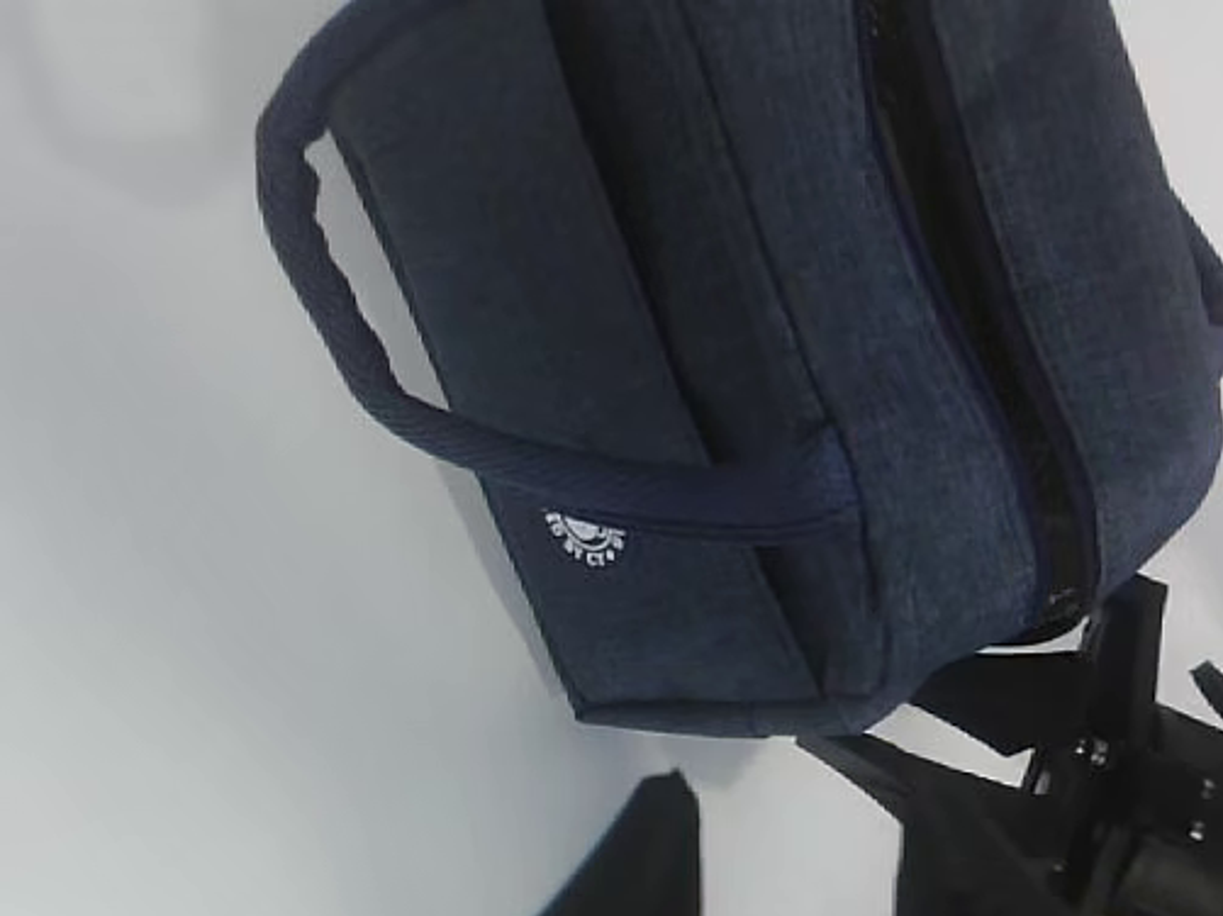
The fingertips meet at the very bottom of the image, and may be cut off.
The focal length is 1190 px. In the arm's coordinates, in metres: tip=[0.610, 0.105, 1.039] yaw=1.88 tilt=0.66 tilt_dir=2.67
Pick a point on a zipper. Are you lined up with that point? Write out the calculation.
Zipper: pixel (929, 169)
Going straight down, the gripper lands at: (356, 727)
Error right in the image ≈ 0.089 m
Error up in the image ≈ 0.128 m
Image right, in the arm's axes = (cos(yaw), sin(yaw)) = (cos(1.88), sin(1.88)) = (-0.304, 0.953)
Image up, in the arm's axes = (-sin(yaw), cos(yaw)) = (-0.953, -0.304)
Move = error right × image right + error up × image up = 0.089 × (-0.304, 0.953) + 0.128 × (-0.953, -0.304) = (-0.149, 0.046) m
Target = tip + move = (0.610, 0.105) + (-0.149, 0.046) = (0.461, 0.151) m
Length of the move = √((-0.149)² + 0.046²) = 0.156 m
Lined up (within 0.02 m)? 0.156 ≥ 0.02, so no
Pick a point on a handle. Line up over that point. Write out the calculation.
Handle: pixel (793, 493)
Going straight down, the gripper lands at: (356, 727)
Error right in the image ≈ 0.052 m
Error up in the image ≈ 0.055 m
Image right, in the arm's axes = (cos(yaw), sin(yaw)) = (cos(1.88), sin(1.88)) = (-0.304, 0.953)
Image up, in the arm's axes = (-sin(yaw), cos(yaw)) = (-0.953, -0.304)
Move = error right × image right + error up × image up = 0.052 × (-0.304, 0.953) + 0.055 × (-0.953, -0.304) = (-0.068, 0.033) m
Target = tip + move = (0.610, 0.105) + (-0.068, 0.033) = (0.542, 0.138) m
Length of the move = √((-0.068)² + 0.033²) = 0.076 m
Already lined up (within 0.02 m)? 0.076 ≥ 0.02, so no
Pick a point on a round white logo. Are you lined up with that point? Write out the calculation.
Round white logo: pixel (593, 554)
Going straight down, the gripper lands at: (356, 727)
Error right in the image ≈ 0.045 m
Error up in the image ≈ 0.048 m
Image right, in the arm's axes = (cos(yaw), sin(yaw)) = (cos(1.88), sin(1.88)) = (-0.304, 0.953)
Image up, in the arm's axes = (-sin(yaw), cos(yaw)) = (-0.953, -0.304)
Move = error right × image right + error up × image up = 0.045 × (-0.304, 0.953) + 0.048 × (-0.953, -0.304) = (-0.059, 0.028) m
Target = tip + move = (0.610, 0.105) + (-0.059, 0.028) = (0.551, 0.133) m
Length of the move = √((-0.059)² + 0.028²) = 0.065 m
Lined up (within 0.02 m)? 0.065 ≥ 0.02, so no
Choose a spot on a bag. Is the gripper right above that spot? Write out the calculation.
Bag: pixel (831, 322)
Going straight down, the gripper lands at: (356, 727)
Error right in the image ≈ 0.056 m
Error up in the image ≈ 0.087 m
Image right, in the arm's axes = (cos(yaw), sin(yaw)) = (cos(1.88), sin(1.88)) = (-0.304, 0.953)
Image up, in the arm's axes = (-sin(yaw), cos(yaw)) = (-0.953, -0.304)
Move = error right × image right + error up × image up = 0.056 × (-0.304, 0.953) + 0.087 × (-0.953, -0.304) = (-0.100, 0.027) m
Target = tip + move = (0.610, 0.105) + (-0.100, 0.027) = (0.510, 0.132) m
Length of the move = √((-0.100)² + 0.027²) = 0.104 m
Lined up (within 0.02 m)? 0.104 ≥ 0.02, so no
